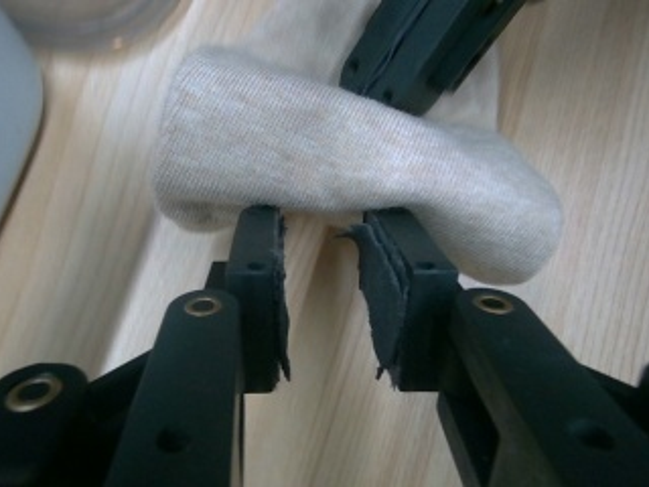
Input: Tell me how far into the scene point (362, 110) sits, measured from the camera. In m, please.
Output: Around 0.09 m.
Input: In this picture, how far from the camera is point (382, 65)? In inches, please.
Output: Around 4 in.
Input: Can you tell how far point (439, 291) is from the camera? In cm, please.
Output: Around 8 cm.
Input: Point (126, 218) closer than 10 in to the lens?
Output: Yes.
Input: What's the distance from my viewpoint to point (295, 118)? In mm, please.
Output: Around 90 mm.
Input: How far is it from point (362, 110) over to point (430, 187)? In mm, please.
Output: Around 21 mm.
